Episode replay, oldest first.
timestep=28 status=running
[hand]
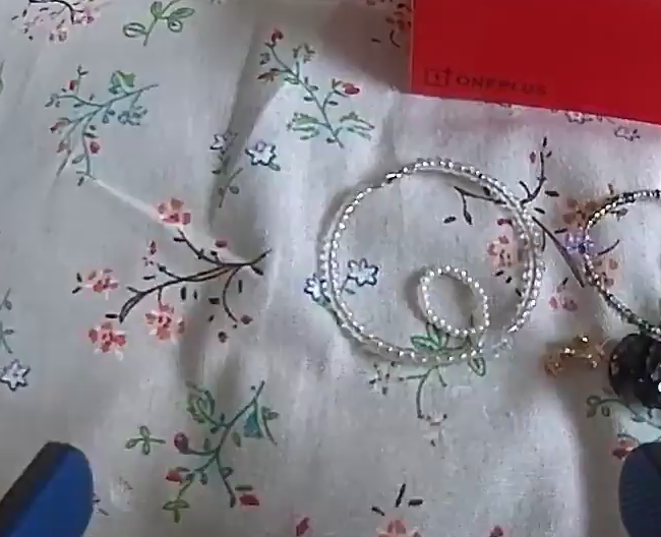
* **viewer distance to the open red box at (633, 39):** 166 mm
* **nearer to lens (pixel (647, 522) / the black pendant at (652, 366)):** pixel (647, 522)
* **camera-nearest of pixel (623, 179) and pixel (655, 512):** pixel (655, 512)
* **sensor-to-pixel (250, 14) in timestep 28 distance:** 222 mm
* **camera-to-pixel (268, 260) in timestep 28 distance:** 181 mm
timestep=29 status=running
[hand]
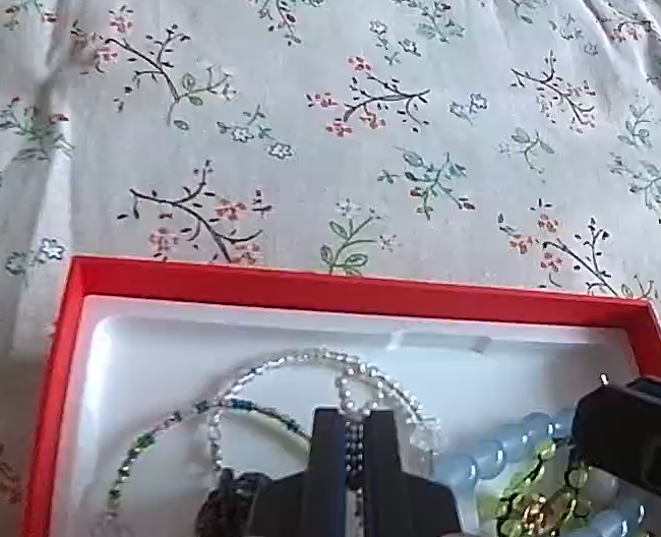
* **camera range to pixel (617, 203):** 286 mm
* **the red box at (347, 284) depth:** 170 mm
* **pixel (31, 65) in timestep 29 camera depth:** 259 mm
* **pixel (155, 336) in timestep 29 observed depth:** 165 mm
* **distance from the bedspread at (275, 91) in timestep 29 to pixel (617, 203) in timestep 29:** 175 mm
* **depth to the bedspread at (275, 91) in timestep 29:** 278 mm
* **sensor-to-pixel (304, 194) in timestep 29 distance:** 250 mm
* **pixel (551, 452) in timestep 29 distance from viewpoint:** 157 mm
